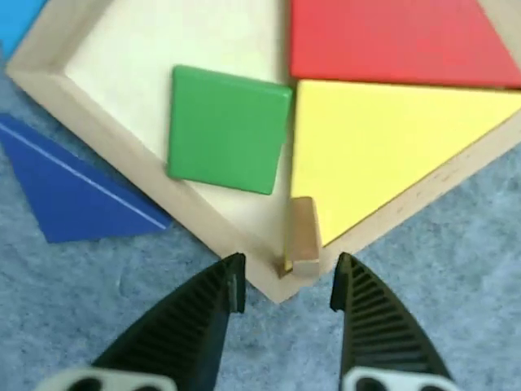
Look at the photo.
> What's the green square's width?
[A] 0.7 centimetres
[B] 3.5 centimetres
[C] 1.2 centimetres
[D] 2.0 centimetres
B
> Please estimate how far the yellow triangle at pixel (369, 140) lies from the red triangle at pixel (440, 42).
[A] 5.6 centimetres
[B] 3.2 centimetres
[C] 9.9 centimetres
B
